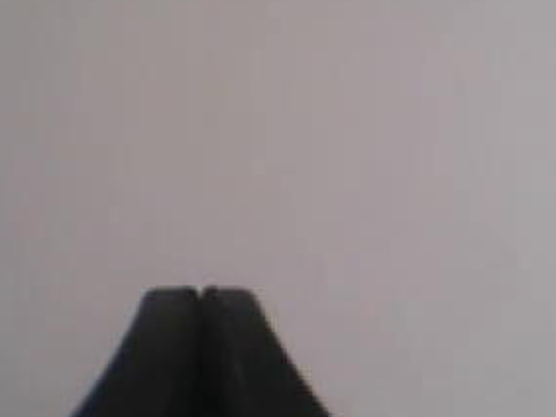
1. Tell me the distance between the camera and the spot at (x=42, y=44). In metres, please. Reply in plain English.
I'd estimate 0.405 metres.
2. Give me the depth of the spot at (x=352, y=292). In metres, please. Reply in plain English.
0.409 metres or so.
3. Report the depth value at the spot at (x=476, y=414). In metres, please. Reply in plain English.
Looks like 0.409 metres.
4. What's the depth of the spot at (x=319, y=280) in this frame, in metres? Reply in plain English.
0.409 metres from the camera.
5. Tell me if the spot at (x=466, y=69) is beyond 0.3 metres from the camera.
Yes.
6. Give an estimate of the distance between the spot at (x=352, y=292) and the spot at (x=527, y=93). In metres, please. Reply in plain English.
I get 0.108 metres.
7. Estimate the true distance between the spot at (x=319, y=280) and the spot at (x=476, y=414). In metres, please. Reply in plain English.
Straight line: 0.080 metres.
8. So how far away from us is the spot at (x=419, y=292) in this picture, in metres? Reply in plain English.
I'd estimate 0.407 metres.
